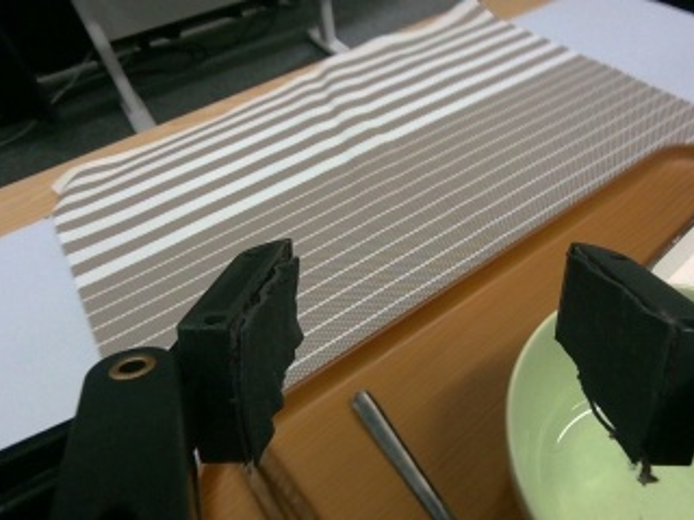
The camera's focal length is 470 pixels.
1. i need the depth for the spot at pixel 302,124
Report lengths in metres.
0.391
2. Distance of the spot at pixel 504,254 from the lens? Report lengths in metres.
0.262
3. From the camera's point of view, how much farther is the spot at pixel 176,258 than the spot at pixel 33,388? Report lengths in metres.
0.050
4. By how much does the camera's distance to the spot at pixel 92,261 exceed its distance to the spot at pixel 298,460? Report lengths in metres.
0.105
5. Tell me the distance between the camera and the spot at pixel 237,235. Report lengths in metres.
0.316
6. Say how far the spot at pixel 504,254 is from the spot at pixel 237,235. Report lengths in metres.
0.170
7. how far the spot at pixel 92,261 from the spot at pixel 33,388
Report lengths in metres.
0.088
8. Taking depth into account, what's the distance between the spot at pixel 302,124 and the spot at pixel 298,460? Report lengths in metres.
0.270
